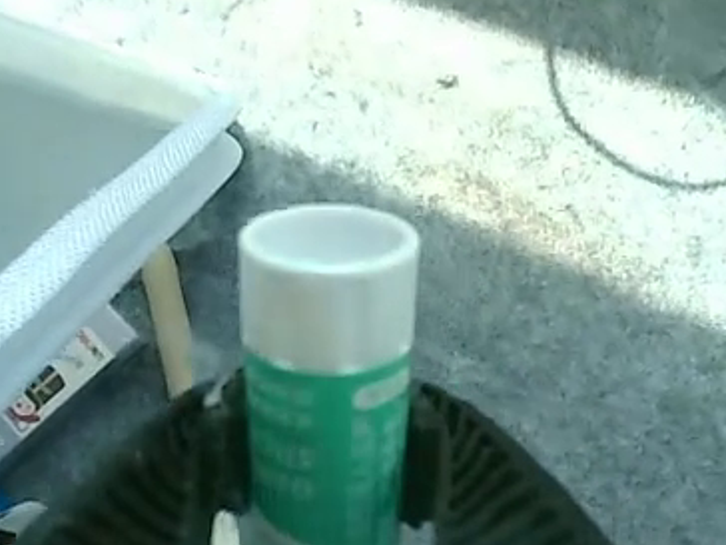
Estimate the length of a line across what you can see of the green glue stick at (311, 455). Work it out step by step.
Real size ≈ 1.9 cm
Edges: (250, 455), (401, 455)
Apparent size = 401 - 250 = 151 px
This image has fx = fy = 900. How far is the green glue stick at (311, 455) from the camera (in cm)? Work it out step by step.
Distance from the camera = focal length · real size / apparent size = 900 · 1.9 / 151 = 11.3 cm
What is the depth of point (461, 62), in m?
0.300
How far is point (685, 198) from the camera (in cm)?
29.2
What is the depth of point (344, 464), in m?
0.109
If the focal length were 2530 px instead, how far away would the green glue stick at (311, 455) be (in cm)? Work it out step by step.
Distance from the camera = focal length · real size / apparent size = 2530 · 1.9 / 151 = 31.8 cm
